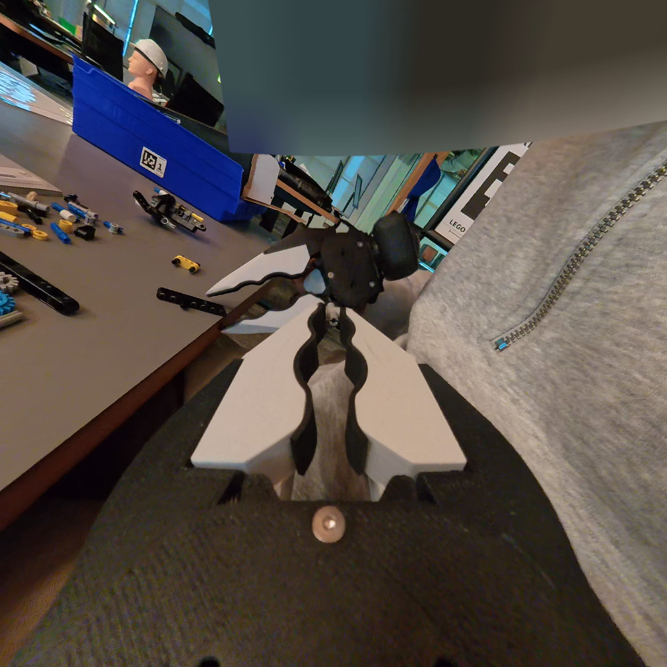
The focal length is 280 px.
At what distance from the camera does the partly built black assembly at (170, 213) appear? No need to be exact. It's roughly 14 inches from the lens.
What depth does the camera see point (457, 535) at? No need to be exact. Somewhere near 2 inches.
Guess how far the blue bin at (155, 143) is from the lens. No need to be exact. Somewhere near 18 inches.
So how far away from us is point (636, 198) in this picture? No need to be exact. Around 5 inches.
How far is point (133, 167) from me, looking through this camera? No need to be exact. Point (133, 167) sits about 19 inches away.
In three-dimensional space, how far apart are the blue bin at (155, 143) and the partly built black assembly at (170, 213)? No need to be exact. 8 inches
